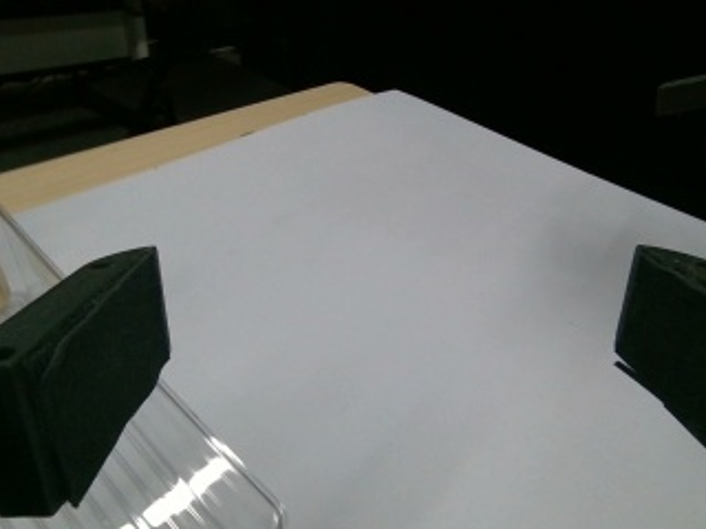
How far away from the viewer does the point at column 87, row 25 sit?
1.57 meters.
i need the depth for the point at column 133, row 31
1.66 meters.
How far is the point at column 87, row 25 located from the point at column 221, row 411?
1.74 meters.
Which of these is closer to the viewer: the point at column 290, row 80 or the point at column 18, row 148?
The point at column 290, row 80.
